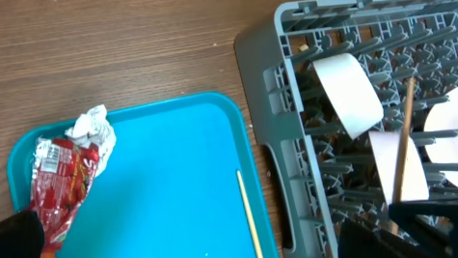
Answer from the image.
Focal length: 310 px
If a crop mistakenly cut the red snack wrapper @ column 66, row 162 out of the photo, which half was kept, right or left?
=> Right.
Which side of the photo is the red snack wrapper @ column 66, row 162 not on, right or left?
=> Right.
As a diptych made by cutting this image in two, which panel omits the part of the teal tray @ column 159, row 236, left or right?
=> Right.
